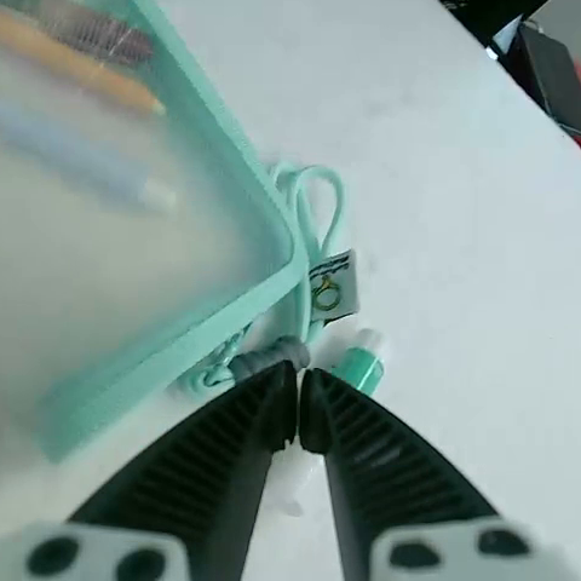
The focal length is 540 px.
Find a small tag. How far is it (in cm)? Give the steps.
Position in the image: (332, 279)
Endpoints: (311, 287), (356, 284)
Apparent span = √((356 - 311)² + (287 - 284)²) = 45 px
Actual span ≈ 2.0 cm
Distance from the camera = focal length · actual span / apparent span = 540 · 2.0 / 45 = 24.0 cm
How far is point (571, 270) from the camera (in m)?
0.393
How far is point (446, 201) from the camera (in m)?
0.330
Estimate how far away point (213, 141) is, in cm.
24.6
